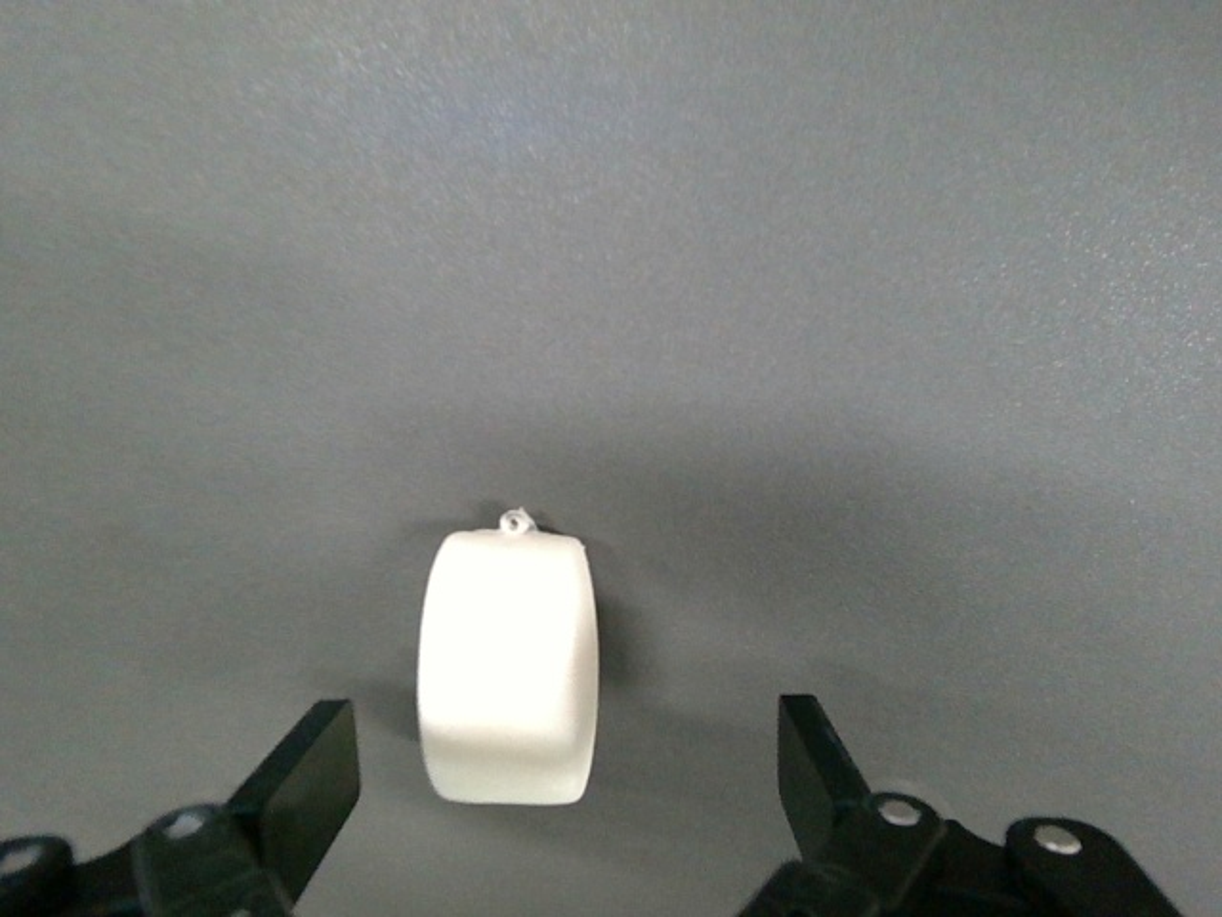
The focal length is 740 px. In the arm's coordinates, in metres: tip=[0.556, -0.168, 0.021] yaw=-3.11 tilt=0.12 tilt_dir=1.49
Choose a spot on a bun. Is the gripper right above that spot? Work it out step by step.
Bun: at (508, 665)
Going straight down, the gripper lands at: (570, 746)
Error right in the image ≈ -0.011 m
Error up in the image ≈ 0.024 m
Image right, in the arm's axes = (cos(yaw), sin(yaw)) = (cos(-3.11), sin(-3.11)) = (-1.000, -0.032)
Image up, in the arm's axes = (-sin(yaw), cos(yaw)) = (0.032, -1.000)
Move = error right × image right + error up × image up = -0.011 × (-1.000, -0.032) + 0.024 × (0.032, -1.000) = (0.012, -0.024) m
New position = tip + move = (0.556, -0.168) + (0.012, -0.024) = (0.568, -0.192) m
Length of the move = √(0.012² + (-0.024)²) = 0.027 m
Lined up (within 0.02 m)? 0.027 ≥ 0.02, so no
